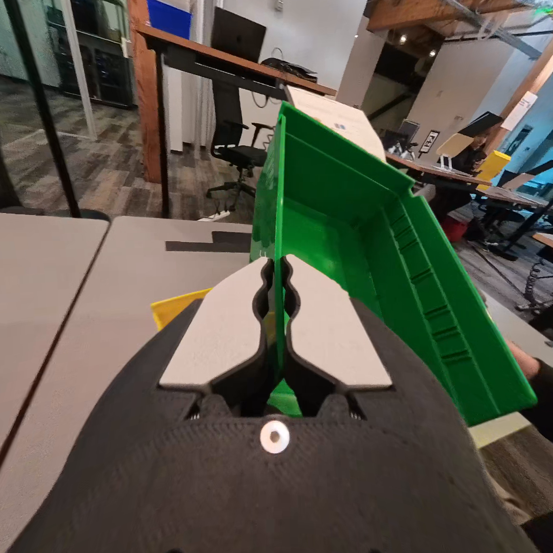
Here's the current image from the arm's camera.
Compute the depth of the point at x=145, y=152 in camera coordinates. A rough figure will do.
239 centimetres.
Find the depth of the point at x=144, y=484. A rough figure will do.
4 centimetres.
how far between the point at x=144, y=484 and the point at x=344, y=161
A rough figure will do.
34 centimetres.
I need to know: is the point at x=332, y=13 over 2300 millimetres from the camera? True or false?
True.
